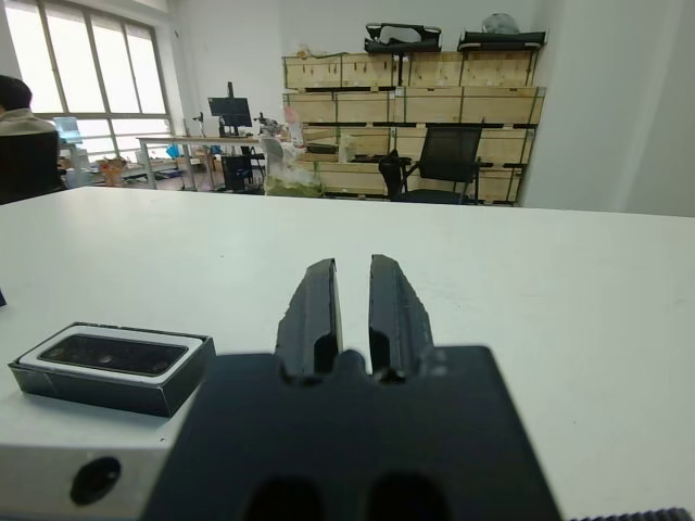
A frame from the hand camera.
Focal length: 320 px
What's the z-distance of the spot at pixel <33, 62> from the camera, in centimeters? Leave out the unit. 282.1
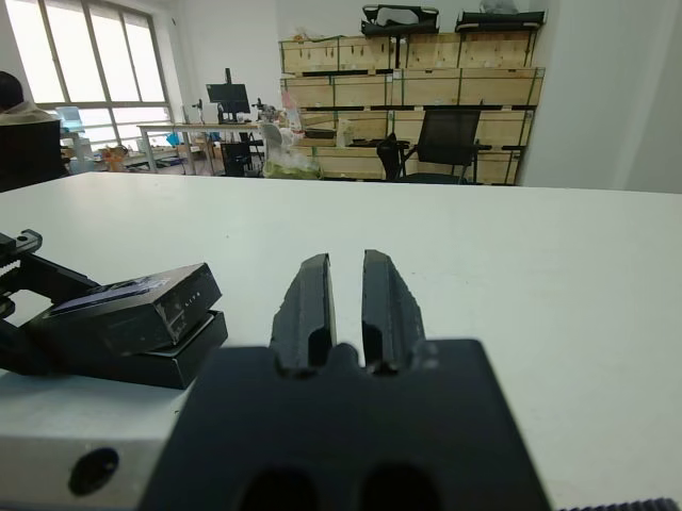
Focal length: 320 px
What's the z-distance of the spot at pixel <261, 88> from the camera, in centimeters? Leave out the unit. 348.5
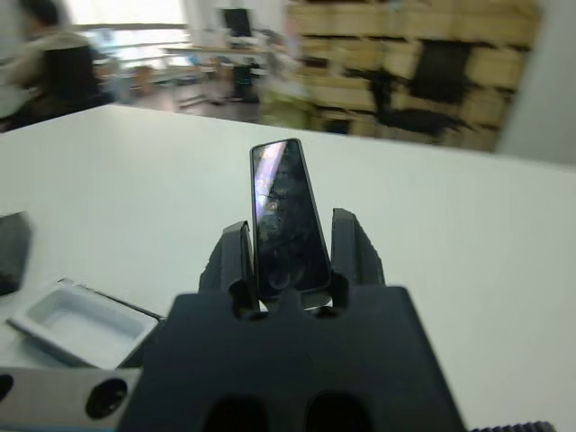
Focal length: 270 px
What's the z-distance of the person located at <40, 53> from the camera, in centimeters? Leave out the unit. 134.9
